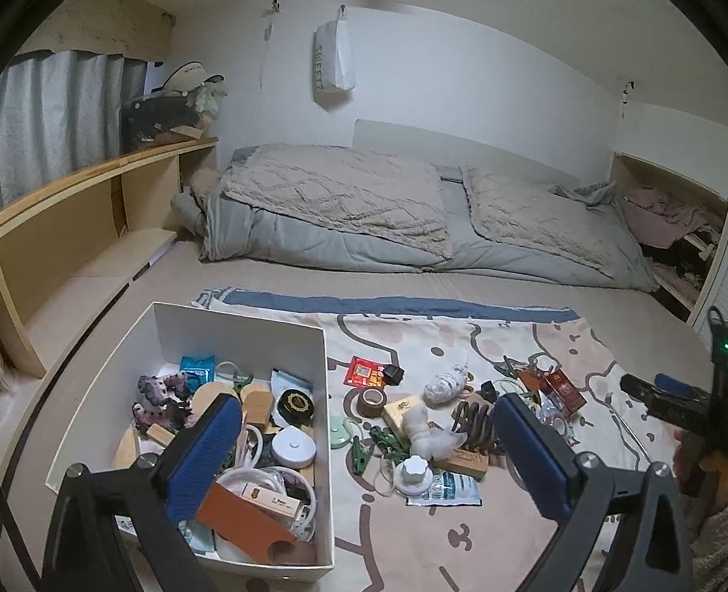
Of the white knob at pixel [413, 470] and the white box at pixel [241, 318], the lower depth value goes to the white knob.
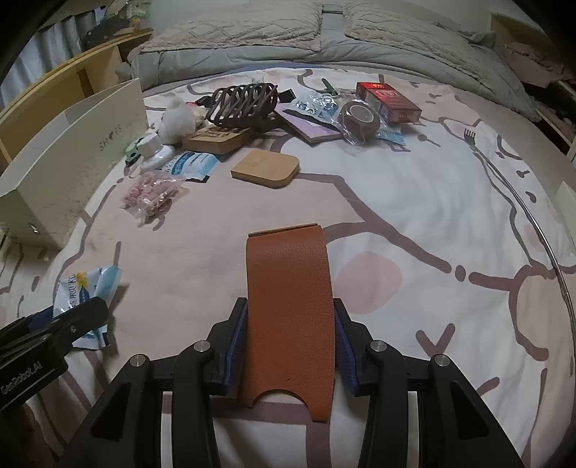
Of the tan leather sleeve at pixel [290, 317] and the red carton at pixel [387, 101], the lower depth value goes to the tan leather sleeve.
